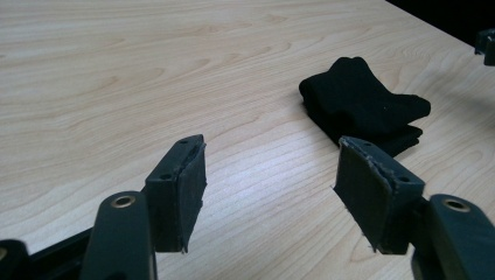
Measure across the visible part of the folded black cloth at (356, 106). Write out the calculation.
True span ≈ 10.9 cm
Edges: (311, 77), (415, 144)
Apparent span = sqrt((415 - 311)^2 + (144 - 77)^2) = 124 px
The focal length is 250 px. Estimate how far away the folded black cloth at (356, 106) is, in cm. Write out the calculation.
Distance = focal length * true span / apparent span = 250 * 10.9 / 124 = 22.0 cm
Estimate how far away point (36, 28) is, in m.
0.250
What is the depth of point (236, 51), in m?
0.290
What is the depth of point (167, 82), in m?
0.234
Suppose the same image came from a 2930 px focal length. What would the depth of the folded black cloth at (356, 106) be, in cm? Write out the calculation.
Distance = focal length * true span / apparent span = 2930 * 10.9 / 124 = 257.6 cm
